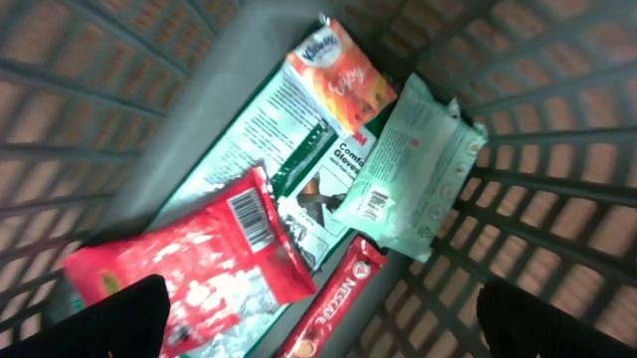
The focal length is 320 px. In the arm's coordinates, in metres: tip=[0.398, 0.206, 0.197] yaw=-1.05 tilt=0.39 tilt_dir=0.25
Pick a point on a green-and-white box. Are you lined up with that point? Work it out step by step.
Green-and-white box: pixel (264, 149)
Where the gripper would land: (297, 204)
Error right in the image ≈ -0.026 m
Error up in the image ≈ 0.044 m
Image right, in the arm's axes = (cos(yaw), sin(yaw)) = (cos(-1.05), sin(-1.05)) = (0.498, -0.867)
Image up, in the arm's axes = (-sin(yaw), cos(yaw)) = (0.867, 0.498)
Move = error right * image right + error up * image up = -0.026 * (0.498, -0.867) + 0.044 * (0.867, 0.498) = (0.025, 0.044) m
Target = tip + move = (0.398, 0.206) + (0.025, 0.044) = (0.423, 0.250) m
Distance to move = sqrt(0.025^2 + 0.044^2) = 0.051 m
Lined up (within 0.02 m)? 0.051 >= 0.02, so no
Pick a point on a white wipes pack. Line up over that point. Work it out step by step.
White wipes pack: pixel (409, 170)
Where the gripper would land: (297, 204)
Error right in the image ≈ 0.088 m
Error up in the image ≈ 0.028 m
Image right, in the arm's axes = (cos(yaw), sin(yaw)) = (cos(-1.05), sin(-1.05)) = (0.498, -0.867)
Image up, in the arm's axes = (-sin(yaw), cos(yaw)) = (0.867, 0.498)
Move = error right * image right + error up * image up = 0.088 * (0.498, -0.867) + 0.028 * (0.867, 0.498) = (0.068, -0.062) m
Target = tip + move = (0.398, 0.206) + (0.068, -0.062) = (0.466, 0.144) m
Distance to move = sqrt(0.068^2 + (-0.062)^2) = 0.092 m
Lined up before moving (within 0.02 m)? 0.092 >= 0.02, so no
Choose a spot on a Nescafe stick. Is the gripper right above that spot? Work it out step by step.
Nescafe stick: pixel (333, 304)
Where the gripper would land: (297, 204)
Error right in the image ≈ 0.033 m
Error up in the image ≈ -0.088 m
Image right, in the arm's axes = (cos(yaw), sin(yaw)) = (cos(-1.05), sin(-1.05)) = (0.498, -0.867)
Image up, in the arm's axes = (-sin(yaw), cos(yaw)) = (0.867, 0.498)
Move = error right * image right + error up * image up = 0.033 * (0.498, -0.867) + (-0.088) * (0.867, 0.498) = (-0.060, -0.072) m
Target = tip + move = (0.398, 0.206) + (-0.060, -0.072) = (0.338, 0.134) m
Distance to move = sqrt((-0.060)^2 + (-0.072)^2) = 0.094 m
Lined up (within 0.02 m)? 0.094 >= 0.02, so no
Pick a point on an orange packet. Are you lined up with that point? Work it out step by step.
Orange packet: pixel (338, 85)
Where the gripper would land: (297, 204)
Error right in the image ≈ 0.029 m
Error up in the image ≈ 0.091 m
Image right, in the arm's axes = (cos(yaw), sin(yaw)) = (cos(-1.05), sin(-1.05)) = (0.498, -0.867)
Image up, in the arm's axes = (-sin(yaw), cos(yaw)) = (0.867, 0.498)
Move = error right * image right + error up * image up = 0.029 * (0.498, -0.867) + 0.091 * (0.867, 0.498) = (0.093, 0.020) m
Target = tip + move = (0.398, 0.206) + (0.093, 0.020) = (0.491, 0.226) m
Distance to move = sqrt(0.093^2 + 0.020^2) = 0.095 m
Lined up (within 0.02 m)? 0.095 >= 0.02, so no
